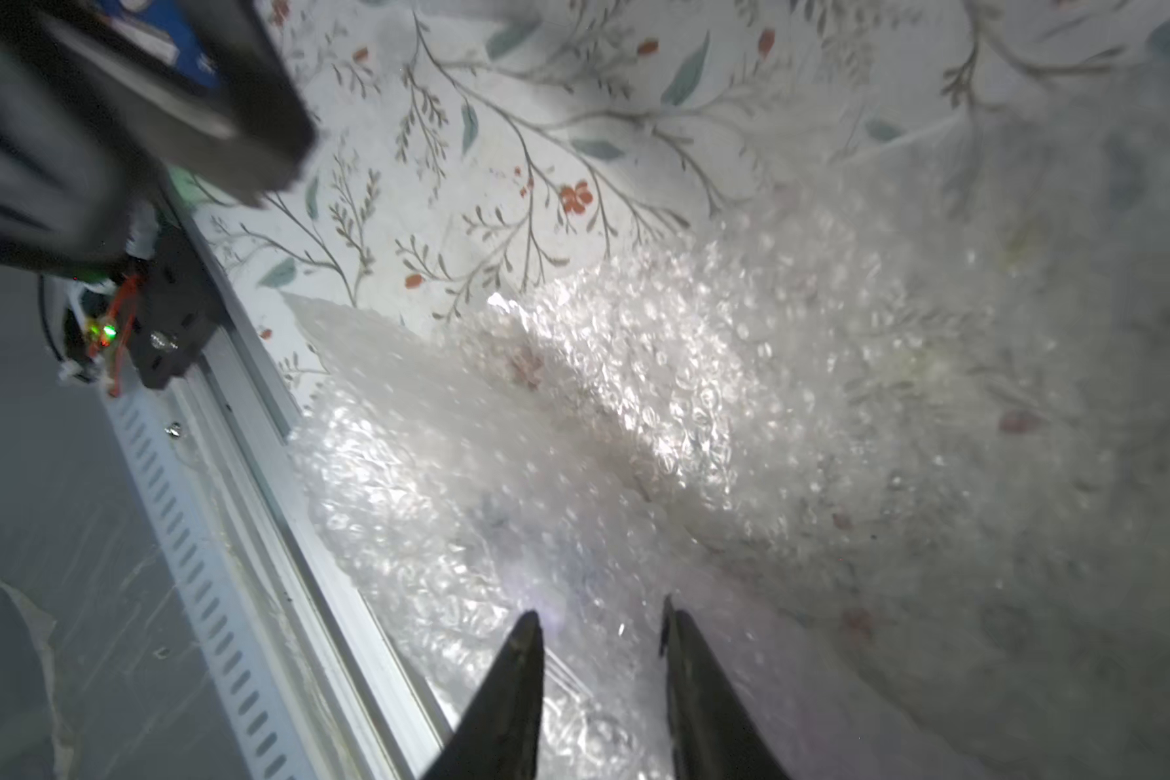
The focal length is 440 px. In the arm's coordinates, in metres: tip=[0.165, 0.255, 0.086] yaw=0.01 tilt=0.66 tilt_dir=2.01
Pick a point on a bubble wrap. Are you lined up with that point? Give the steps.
Bubble wrap: pixel (888, 418)
Going straight down, the gripper lands at: (674, 556)
Offset right in the image ≈ 0.073 m
Offset up in the image ≈ 0.048 m
Image right, in the arm's axes = (cos(yaw), sin(yaw)) = (cos(0.01), sin(0.01)) = (1.000, 0.010)
Image up, in the arm's axes = (-sin(yaw), cos(yaw)) = (-0.010, 1.000)
Move = offset right × image right + offset up × image up = 0.073 × (1.000, 0.010) + 0.048 × (-0.010, 1.000) = (0.073, 0.049) m
New position = tip + move = (0.165, 0.255) + (0.073, 0.049) = (0.238, 0.304) m
Distance to move = √(0.073² + 0.049²) = 0.088 m
Lined up (within 0.02 m)? 0.088 ≥ 0.02, so no
